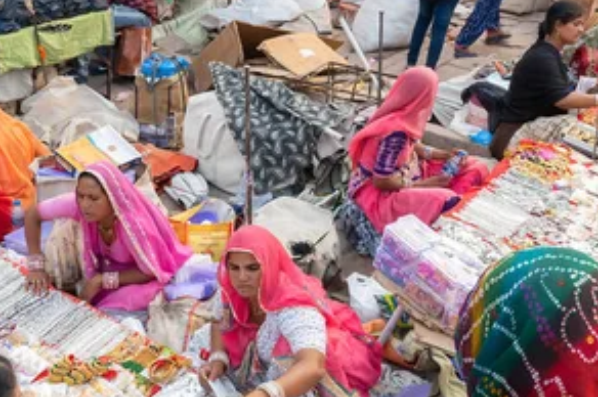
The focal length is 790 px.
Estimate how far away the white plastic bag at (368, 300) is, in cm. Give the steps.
Endpoints: (365, 274), (365, 322)
Physical size ≈ 22.8 cm
Size in pixels = 322 − 274 = 48 px
Distance = focal length × physical size ÷ size in pixels = 790 × 22.8 ÷ 48 = 375.2 cm
